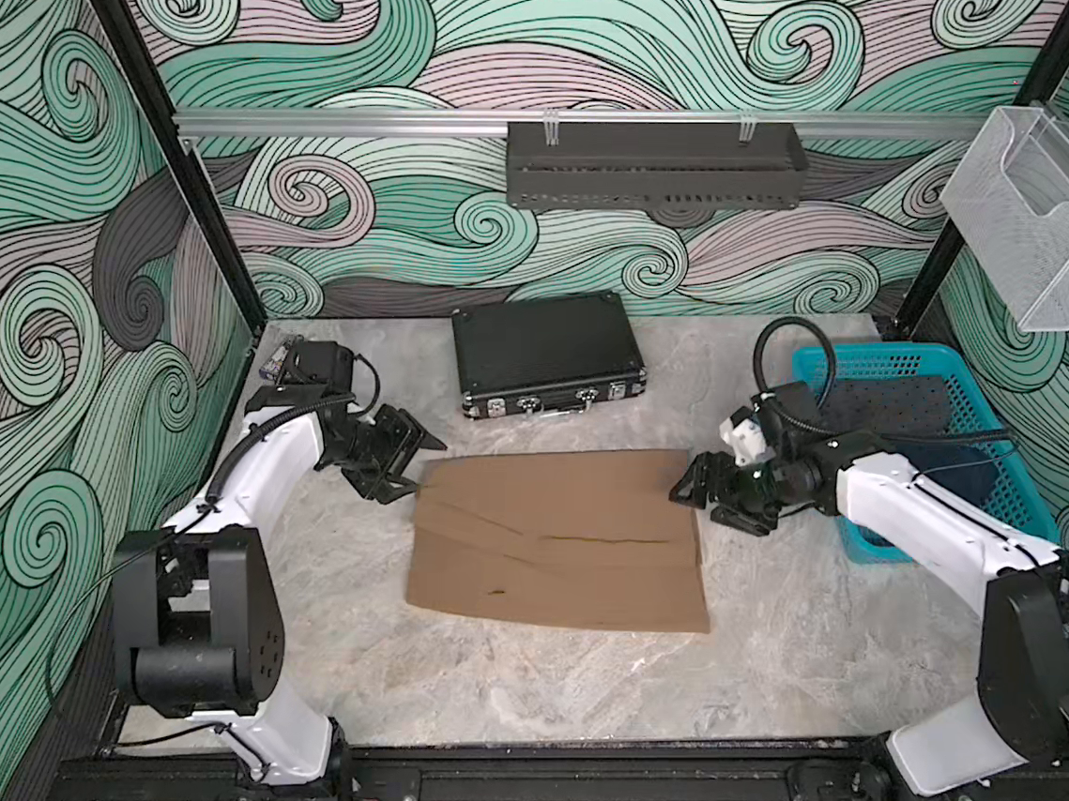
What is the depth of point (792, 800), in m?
0.749
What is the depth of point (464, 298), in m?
1.239
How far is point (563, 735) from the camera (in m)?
0.804
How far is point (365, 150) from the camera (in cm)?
103.0
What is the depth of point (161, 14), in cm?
87.4
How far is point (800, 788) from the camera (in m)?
0.753
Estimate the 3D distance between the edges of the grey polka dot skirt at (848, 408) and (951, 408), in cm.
14.9
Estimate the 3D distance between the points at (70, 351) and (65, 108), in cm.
28.2
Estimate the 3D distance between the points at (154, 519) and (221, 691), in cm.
60.9
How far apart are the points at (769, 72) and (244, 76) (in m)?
0.720
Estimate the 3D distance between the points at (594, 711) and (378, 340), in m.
0.710
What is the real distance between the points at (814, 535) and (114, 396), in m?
0.965
